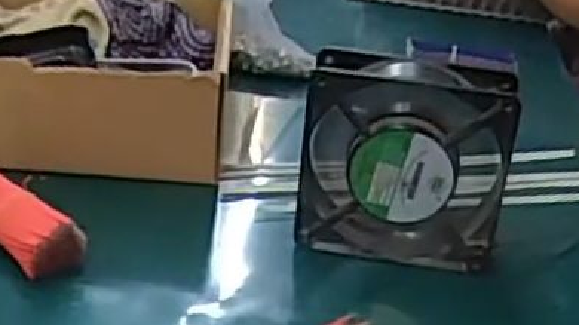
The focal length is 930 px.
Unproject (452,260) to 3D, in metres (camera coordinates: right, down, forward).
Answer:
(0.099, 0.059, 0.566)

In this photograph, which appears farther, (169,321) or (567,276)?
(567,276)

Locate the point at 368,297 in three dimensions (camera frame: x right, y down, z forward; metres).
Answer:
(0.046, 0.078, 0.542)

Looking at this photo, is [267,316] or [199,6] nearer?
[267,316]

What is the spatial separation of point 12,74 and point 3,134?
4.8cm

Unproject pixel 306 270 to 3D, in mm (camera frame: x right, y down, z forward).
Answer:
(10, 64, 553)

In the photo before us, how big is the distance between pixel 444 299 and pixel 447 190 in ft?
0.209

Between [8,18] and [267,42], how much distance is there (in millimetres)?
220

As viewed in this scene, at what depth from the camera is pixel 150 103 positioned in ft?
1.914

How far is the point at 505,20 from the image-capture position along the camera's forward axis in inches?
43.21

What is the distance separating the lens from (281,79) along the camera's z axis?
802 mm

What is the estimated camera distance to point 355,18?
1012 mm

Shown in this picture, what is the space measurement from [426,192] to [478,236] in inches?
1.76

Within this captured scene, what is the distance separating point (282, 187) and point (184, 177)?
67 mm

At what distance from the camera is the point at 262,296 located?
1.720ft

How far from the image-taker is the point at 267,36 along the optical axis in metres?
0.780

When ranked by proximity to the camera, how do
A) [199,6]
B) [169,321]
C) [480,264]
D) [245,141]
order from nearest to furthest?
[169,321] < [480,264] < [199,6] < [245,141]

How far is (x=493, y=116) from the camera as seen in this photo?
20.33 inches

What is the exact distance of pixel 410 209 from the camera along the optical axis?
551 millimetres

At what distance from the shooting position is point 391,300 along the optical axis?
544 millimetres

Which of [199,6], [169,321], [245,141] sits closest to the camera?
[169,321]

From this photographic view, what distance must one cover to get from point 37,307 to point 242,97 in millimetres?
317

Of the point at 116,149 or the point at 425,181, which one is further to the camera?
the point at 116,149
